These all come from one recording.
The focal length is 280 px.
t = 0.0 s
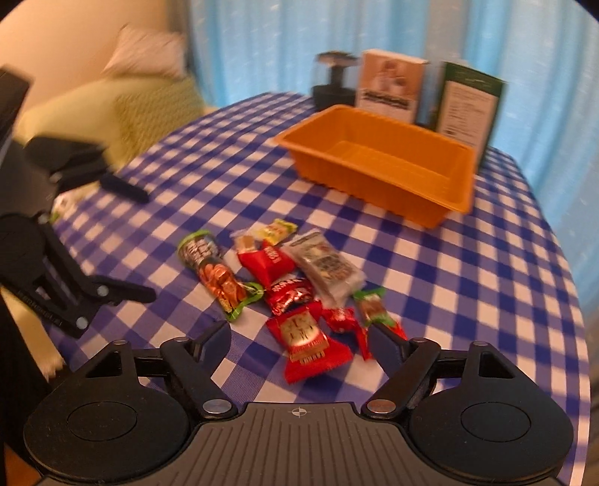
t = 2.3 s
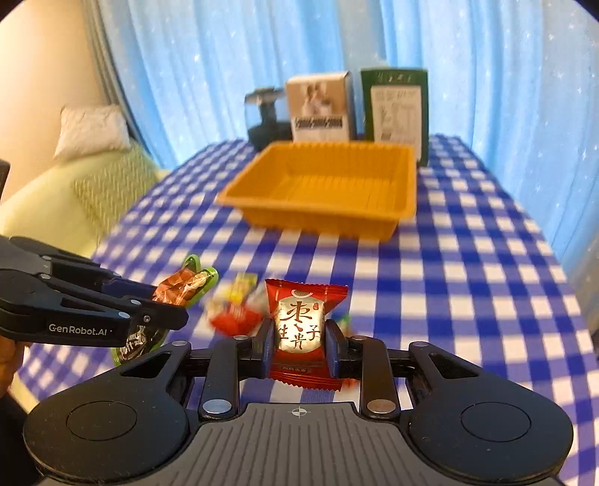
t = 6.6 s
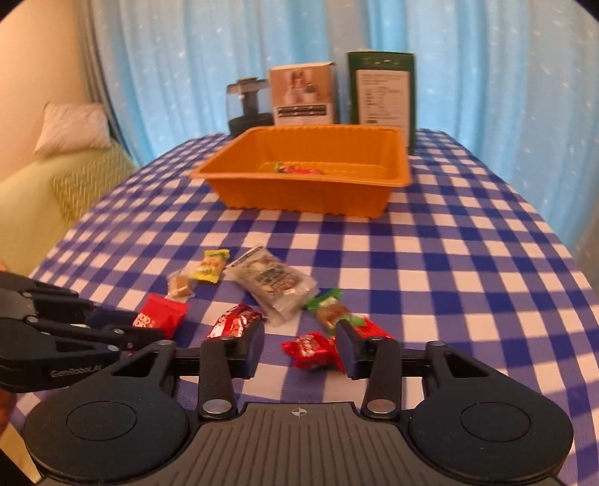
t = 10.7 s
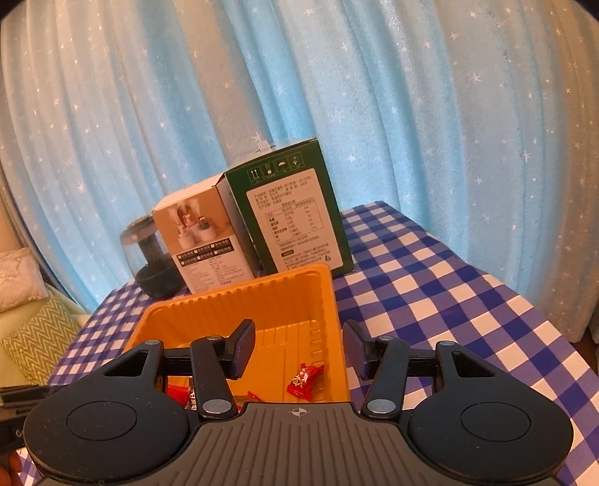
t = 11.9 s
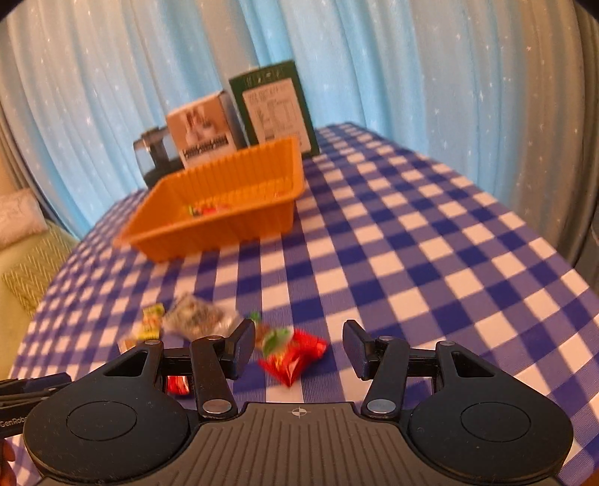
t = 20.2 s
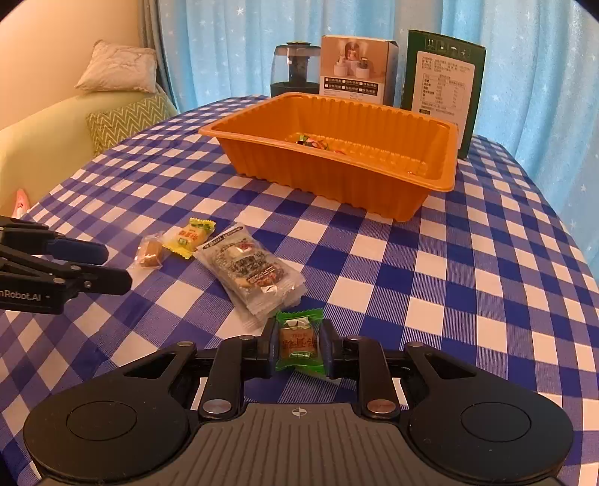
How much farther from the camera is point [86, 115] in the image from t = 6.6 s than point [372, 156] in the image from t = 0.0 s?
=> 21.9 inches
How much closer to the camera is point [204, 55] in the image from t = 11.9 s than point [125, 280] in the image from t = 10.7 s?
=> 10.4 inches
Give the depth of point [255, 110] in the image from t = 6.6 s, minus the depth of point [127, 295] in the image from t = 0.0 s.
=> 18.3 inches
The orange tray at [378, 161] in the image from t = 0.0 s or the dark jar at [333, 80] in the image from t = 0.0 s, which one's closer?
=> the orange tray
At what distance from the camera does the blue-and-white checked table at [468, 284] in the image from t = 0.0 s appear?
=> 11.0 inches
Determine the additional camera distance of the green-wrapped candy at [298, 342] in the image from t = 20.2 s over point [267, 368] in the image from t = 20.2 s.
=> 1.7 inches
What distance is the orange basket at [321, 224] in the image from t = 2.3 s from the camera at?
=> 14.7 inches
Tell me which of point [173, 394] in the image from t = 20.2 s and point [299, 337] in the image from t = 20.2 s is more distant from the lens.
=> point [299, 337] in the image from t = 20.2 s
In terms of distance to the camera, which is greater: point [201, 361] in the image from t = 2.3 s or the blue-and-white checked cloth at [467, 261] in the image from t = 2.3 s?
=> the blue-and-white checked cloth at [467, 261] in the image from t = 2.3 s
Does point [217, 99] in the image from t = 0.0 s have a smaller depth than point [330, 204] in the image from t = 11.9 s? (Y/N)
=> N
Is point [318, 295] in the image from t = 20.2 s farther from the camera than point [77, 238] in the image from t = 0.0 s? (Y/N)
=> N
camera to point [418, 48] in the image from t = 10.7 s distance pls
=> 18.5 inches
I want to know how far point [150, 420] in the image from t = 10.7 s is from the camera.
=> 1.9 inches
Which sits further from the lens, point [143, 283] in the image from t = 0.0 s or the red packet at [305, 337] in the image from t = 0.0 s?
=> point [143, 283] in the image from t = 0.0 s
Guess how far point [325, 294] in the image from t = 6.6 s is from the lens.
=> 8.9 inches
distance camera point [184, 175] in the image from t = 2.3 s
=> 26.4 inches
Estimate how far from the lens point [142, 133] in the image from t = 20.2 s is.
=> 19.9 inches
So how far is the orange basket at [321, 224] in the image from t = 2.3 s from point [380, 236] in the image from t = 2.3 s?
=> 3.2 inches
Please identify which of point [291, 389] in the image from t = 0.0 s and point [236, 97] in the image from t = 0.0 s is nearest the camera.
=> point [291, 389] in the image from t = 0.0 s
